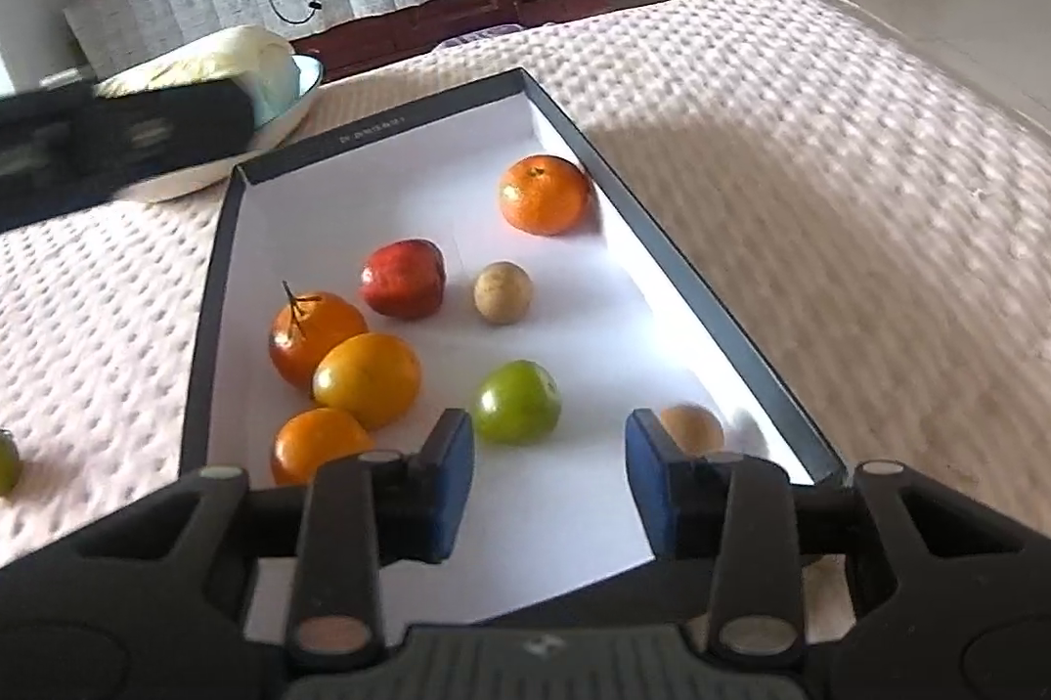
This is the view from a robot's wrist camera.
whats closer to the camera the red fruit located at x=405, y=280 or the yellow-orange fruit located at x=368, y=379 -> yellow-orange fruit
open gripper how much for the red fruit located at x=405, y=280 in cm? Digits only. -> 3.5
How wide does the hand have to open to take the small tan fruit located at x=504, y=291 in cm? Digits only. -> 2.4
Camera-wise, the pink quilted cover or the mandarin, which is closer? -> pink quilted cover
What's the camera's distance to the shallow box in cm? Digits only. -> 30.5
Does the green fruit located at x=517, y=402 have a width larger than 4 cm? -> No.
